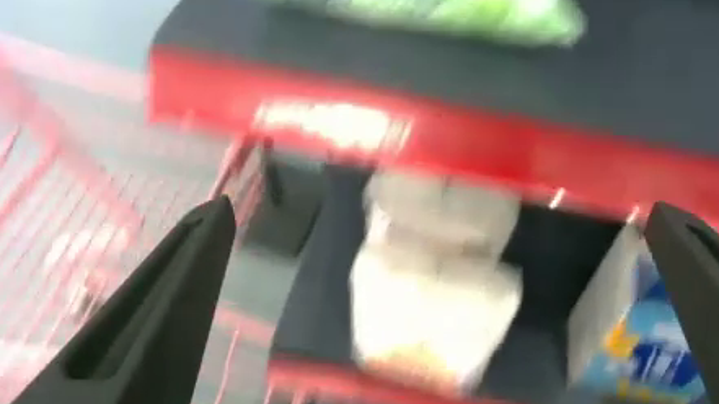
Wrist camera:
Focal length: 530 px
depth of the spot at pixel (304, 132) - 0.302 meters
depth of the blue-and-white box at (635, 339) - 0.491 meters
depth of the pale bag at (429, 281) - 0.508 meters
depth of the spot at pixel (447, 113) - 0.278 meters
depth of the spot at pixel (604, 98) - 0.280 meters
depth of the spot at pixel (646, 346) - 0.496 meters
